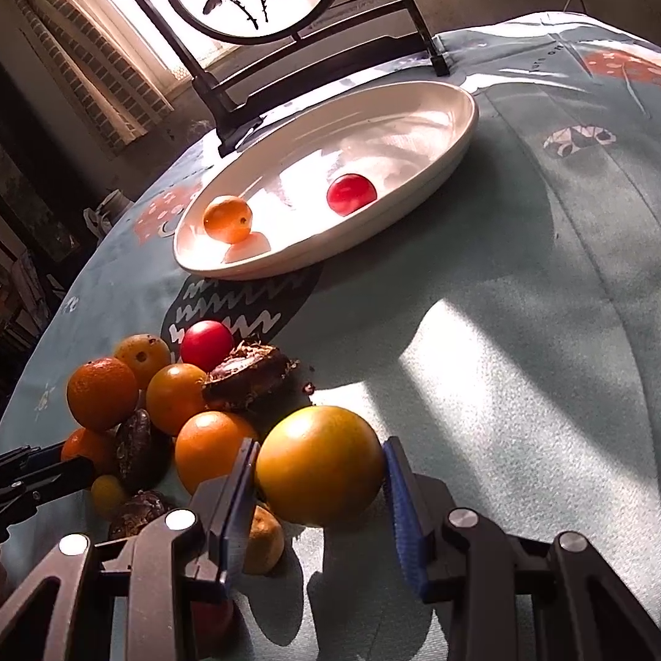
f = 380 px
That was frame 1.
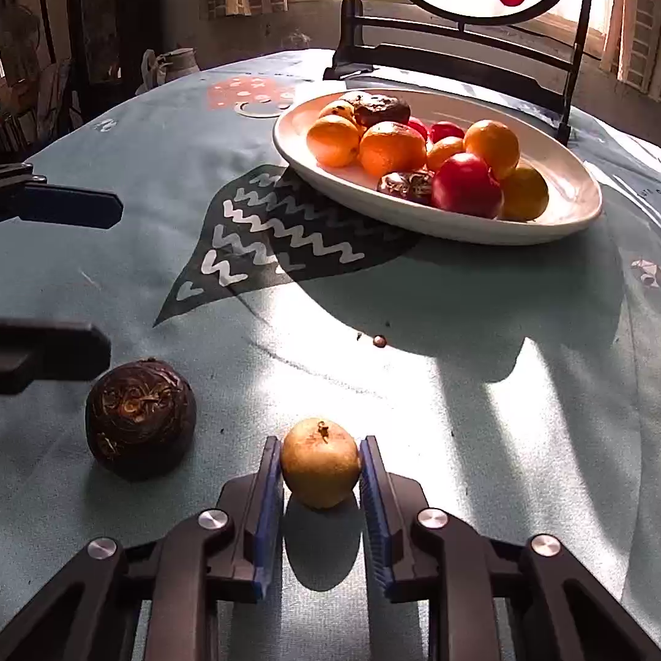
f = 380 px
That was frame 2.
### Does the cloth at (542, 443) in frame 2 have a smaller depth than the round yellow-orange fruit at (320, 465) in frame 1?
No

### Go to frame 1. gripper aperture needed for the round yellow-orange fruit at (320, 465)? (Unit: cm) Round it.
~4 cm

